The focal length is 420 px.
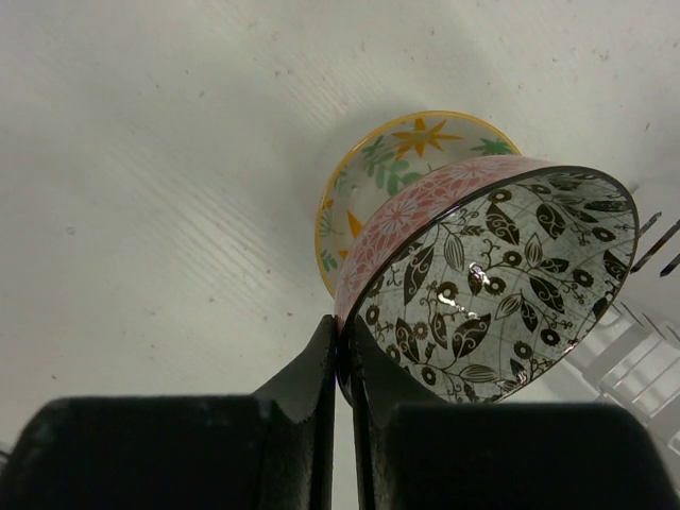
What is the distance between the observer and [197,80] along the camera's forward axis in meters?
0.216

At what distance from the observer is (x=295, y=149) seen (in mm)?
238

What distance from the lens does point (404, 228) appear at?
118 millimetres

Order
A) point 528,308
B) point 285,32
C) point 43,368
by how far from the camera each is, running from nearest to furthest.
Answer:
point 528,308 < point 285,32 < point 43,368

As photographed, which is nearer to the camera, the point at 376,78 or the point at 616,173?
the point at 376,78

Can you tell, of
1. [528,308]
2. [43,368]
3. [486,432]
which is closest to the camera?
[486,432]

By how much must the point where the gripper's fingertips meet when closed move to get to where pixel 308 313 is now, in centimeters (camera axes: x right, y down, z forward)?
(-2.5, 1.7, 12.6)

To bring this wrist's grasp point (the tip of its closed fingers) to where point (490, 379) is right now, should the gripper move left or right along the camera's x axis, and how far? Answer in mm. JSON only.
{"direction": "right", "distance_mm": 62}

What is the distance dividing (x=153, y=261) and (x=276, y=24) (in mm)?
148

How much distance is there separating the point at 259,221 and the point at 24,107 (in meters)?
0.128

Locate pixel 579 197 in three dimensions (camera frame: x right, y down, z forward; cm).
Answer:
(8.3, -2.3, 14.8)

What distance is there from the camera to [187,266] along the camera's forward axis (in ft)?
0.818

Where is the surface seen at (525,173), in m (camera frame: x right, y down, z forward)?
(0.048, -0.024, 0.113)

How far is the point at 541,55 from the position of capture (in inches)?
9.64

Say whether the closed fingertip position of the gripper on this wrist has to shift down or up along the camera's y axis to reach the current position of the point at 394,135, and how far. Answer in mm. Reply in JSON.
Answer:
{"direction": "up", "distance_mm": 79}

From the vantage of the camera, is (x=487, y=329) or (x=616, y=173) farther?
(x=616, y=173)

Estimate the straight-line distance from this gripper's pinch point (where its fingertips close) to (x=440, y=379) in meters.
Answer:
0.059

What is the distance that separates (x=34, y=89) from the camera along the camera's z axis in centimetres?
20.4

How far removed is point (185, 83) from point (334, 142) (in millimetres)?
84

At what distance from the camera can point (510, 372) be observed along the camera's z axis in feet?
0.581

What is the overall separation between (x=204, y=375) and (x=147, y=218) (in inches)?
4.34

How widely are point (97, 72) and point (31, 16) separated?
0.108 ft

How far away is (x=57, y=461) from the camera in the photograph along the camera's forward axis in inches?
1.21

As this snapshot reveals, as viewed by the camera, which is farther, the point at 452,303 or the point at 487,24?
the point at 487,24

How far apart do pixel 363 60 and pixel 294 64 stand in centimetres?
3.8

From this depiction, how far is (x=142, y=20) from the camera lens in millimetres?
202

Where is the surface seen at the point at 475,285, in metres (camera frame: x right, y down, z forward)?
(0.057, 0.011, 0.186)
